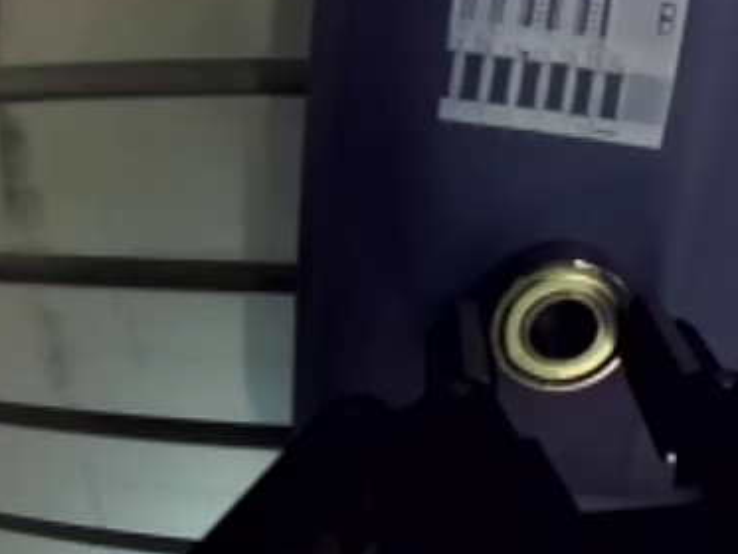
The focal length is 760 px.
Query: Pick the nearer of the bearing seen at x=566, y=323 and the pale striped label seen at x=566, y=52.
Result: pale striped label
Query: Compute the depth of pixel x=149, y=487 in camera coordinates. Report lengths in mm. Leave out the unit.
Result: 222
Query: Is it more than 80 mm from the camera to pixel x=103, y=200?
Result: yep
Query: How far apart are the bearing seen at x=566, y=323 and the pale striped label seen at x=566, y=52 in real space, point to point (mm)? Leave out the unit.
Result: 63
